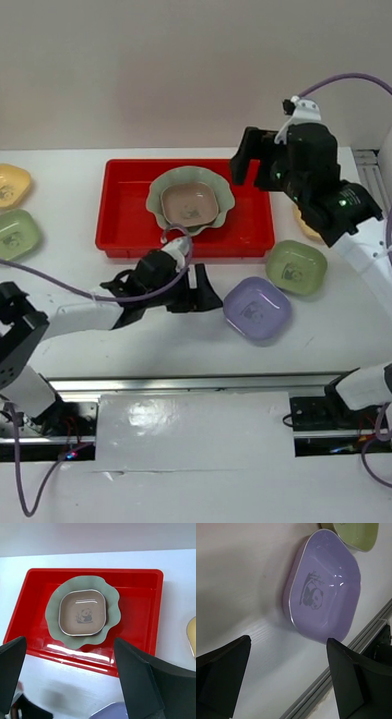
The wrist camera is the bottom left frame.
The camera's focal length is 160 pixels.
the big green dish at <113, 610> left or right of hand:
right
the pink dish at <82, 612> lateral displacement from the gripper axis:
right 3 centimeters
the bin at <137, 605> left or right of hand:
right
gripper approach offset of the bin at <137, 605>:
26 centimeters
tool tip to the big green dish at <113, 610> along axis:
23 centimeters
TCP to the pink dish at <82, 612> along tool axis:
27 centimeters
